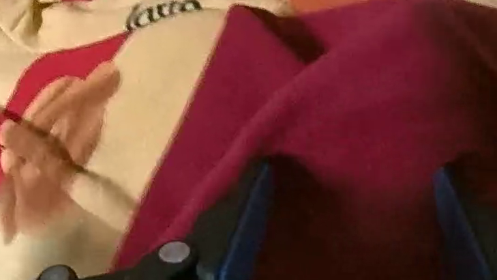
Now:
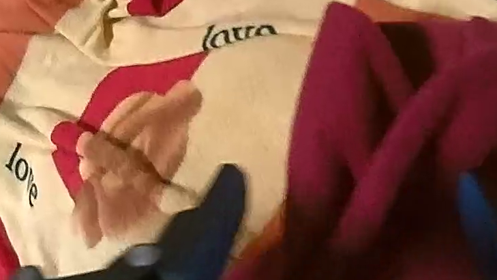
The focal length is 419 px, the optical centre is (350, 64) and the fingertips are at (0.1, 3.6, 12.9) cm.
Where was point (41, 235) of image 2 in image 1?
out of view
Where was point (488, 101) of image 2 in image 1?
[434, 74]
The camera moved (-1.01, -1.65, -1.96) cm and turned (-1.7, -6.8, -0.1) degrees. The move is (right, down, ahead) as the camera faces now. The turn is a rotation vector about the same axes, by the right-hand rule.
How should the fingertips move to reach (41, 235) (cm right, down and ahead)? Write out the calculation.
In image 1: out of view, so can't triangulate
Depth by eye ≈ 20.9 cm
Right of the camera ≈ -21.0 cm
Down from the camera ≈ 11.7 cm
From the fingertips = (right, down, depth) - fingertips = (-21.0, 11.7, 20.9) - (0.1, 3.6, 12.9) = (-21.1, 8.1, 8.0) cm
Would the fingertips close on that exact spot? no
